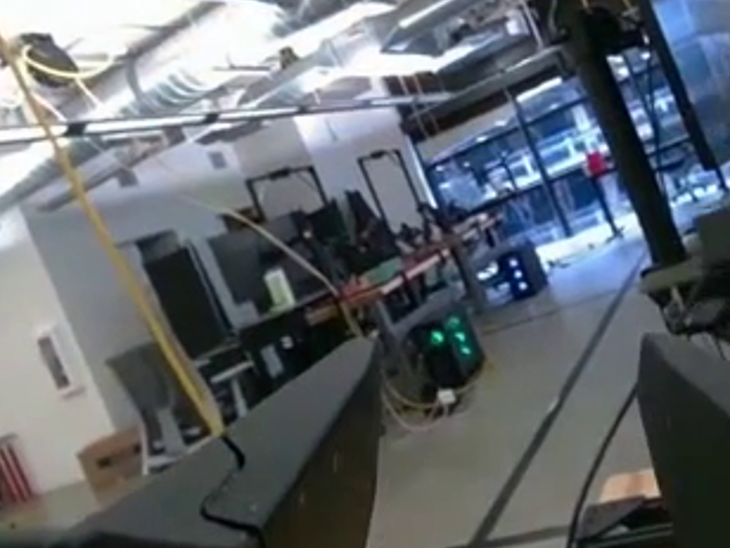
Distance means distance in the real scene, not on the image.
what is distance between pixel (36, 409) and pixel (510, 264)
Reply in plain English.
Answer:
approx 3.84 m
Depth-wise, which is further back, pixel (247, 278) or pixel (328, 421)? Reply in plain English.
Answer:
Pixel (247, 278) is the more distant one.
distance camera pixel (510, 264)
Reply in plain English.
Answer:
Depth: 5.76 m.
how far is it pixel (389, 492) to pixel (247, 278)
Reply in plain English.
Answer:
1.51 m or so.
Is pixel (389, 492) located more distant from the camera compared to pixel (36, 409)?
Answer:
no
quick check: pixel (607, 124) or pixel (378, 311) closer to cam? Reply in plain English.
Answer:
Pretty sure it's pixel (607, 124).
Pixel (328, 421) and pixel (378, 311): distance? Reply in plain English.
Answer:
The distance is about 4.83 m.
